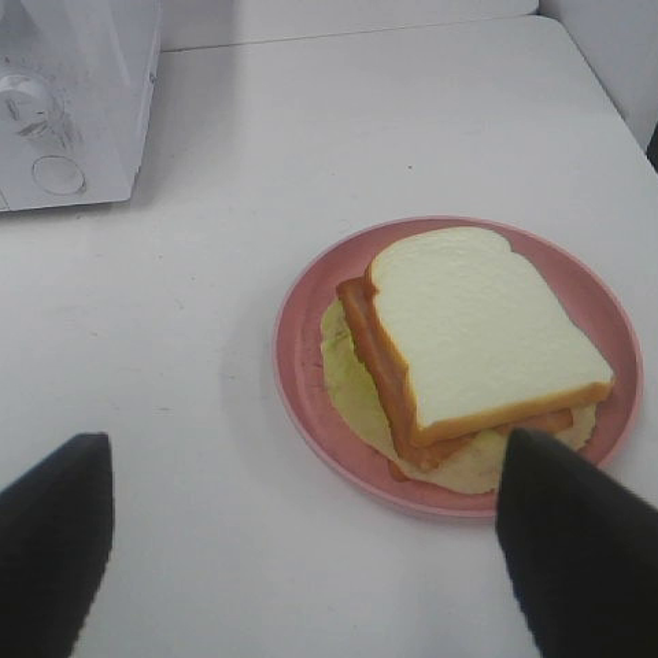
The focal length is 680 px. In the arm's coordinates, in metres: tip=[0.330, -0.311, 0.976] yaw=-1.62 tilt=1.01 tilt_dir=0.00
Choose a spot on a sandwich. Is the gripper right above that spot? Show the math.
Sandwich: pixel (470, 348)
Spot straight below the gripper: below the image
Gap right in the image ≈ 0.081 m
Gap up in the image ≈ 0.155 m
Image right, in the arm's axes = (cos(yaw), sin(yaw)) = (cos(-1.62), sin(-1.62)) = (-0.049, -0.999)
Image up, in the arm's axes = (-sin(yaw), cos(yaw)) = (0.999, -0.049)
Move = gap right * image right + gap up * image up = 0.081 * (-0.049, -0.999) + 0.155 * (0.999, -0.049) = (0.151, -0.089) m
New position = tip + move = (0.330, -0.311) + (0.151, -0.089) = (0.481, -0.400) m
Distance to move = sqrt(0.151^2 + (-0.089)^2) = 0.175 m
Lined up (within 0.02 m)? 0.175 >= 0.02, so no
